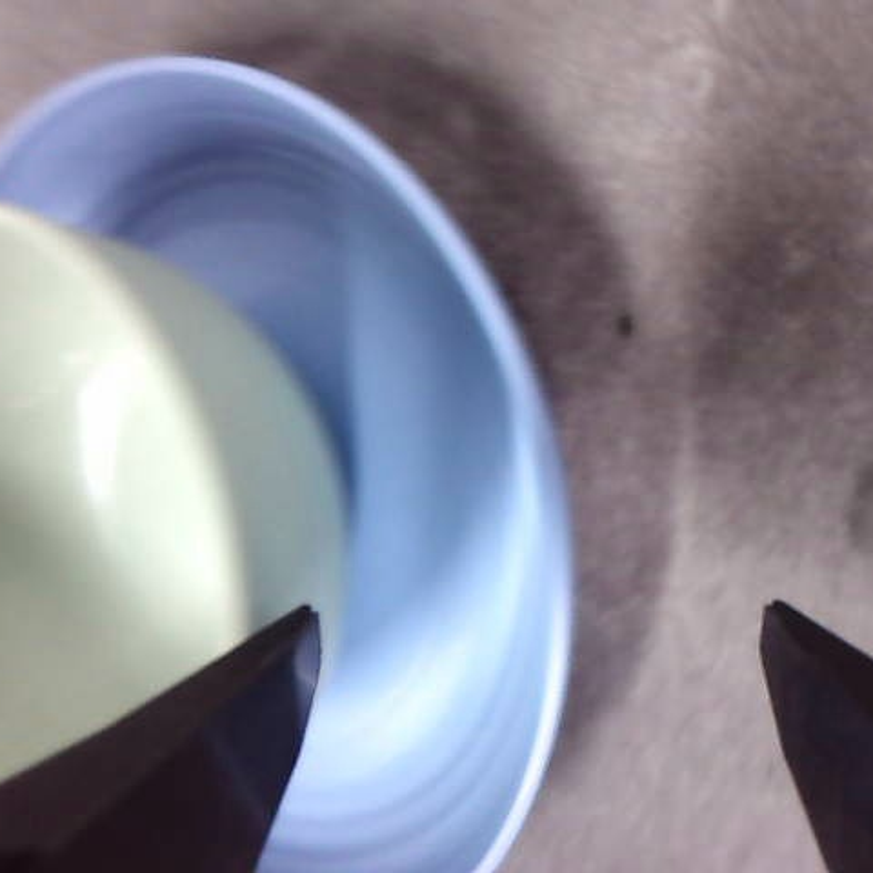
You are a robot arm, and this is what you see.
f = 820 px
[request] Operator question: how far should I jog the arm left/right and up/down to center on the blue plate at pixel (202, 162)? (in cm) Just the number. Use signs: + is right and up.
[reply] (-7.7, 6.2)
[request] Is the bowl at pixel (146, 501) within a radius of 30 centimetres around the gripper fingertips?
[reply] yes
[request] After going 17 centimetres forward, am I still short of the blue plate?
[reply] no
